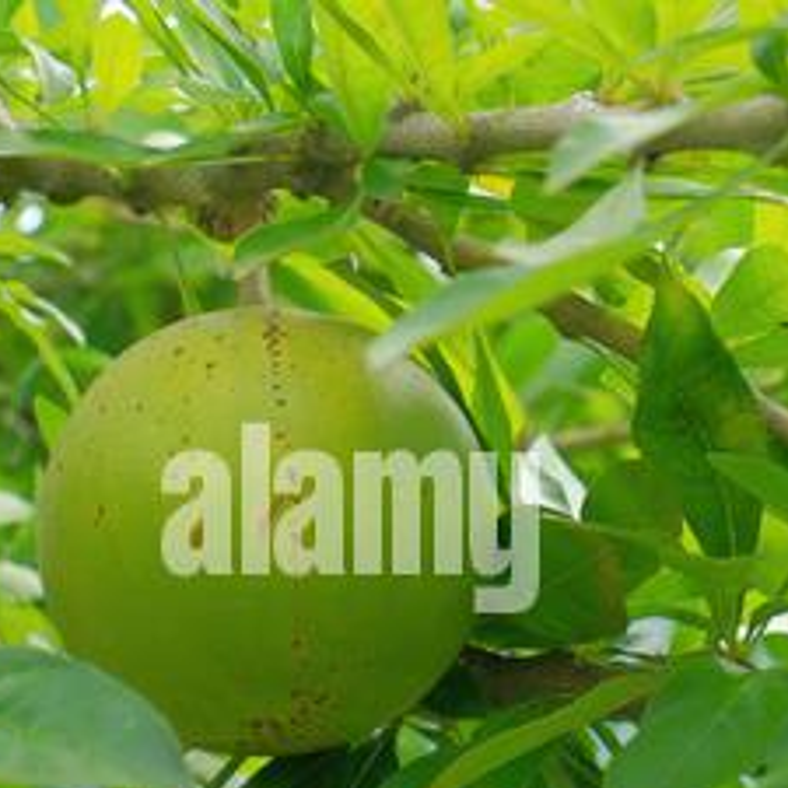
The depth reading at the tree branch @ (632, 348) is 48.0 in.
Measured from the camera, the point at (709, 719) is 41.1 in away.
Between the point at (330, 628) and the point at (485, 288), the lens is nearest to the point at (485, 288).
